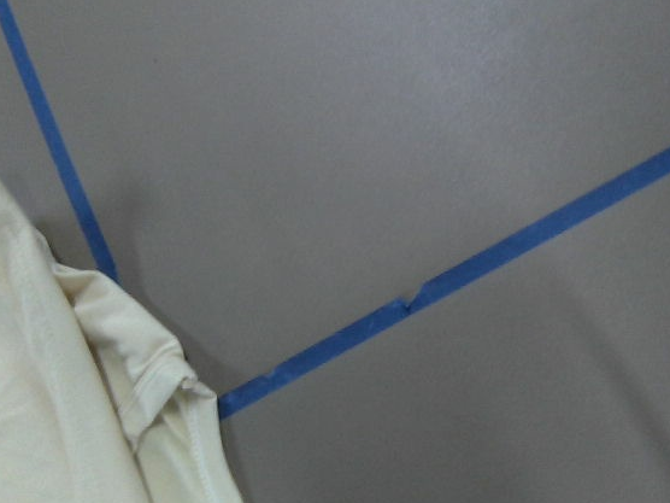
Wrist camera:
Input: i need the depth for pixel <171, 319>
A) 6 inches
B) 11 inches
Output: B)
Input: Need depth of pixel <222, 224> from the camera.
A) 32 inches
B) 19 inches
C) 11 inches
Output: C)
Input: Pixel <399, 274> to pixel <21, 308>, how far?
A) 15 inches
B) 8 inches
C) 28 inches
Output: B)
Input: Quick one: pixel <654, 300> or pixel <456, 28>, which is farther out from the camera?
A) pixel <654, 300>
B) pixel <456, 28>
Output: B)
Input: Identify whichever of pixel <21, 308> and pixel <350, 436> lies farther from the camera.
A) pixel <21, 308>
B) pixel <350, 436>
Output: A)
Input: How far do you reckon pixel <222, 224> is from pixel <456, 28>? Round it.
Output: 6 inches
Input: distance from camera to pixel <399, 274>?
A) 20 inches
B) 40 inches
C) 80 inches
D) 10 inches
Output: D)
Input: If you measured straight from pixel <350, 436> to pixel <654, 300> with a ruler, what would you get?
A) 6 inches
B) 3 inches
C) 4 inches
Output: A)
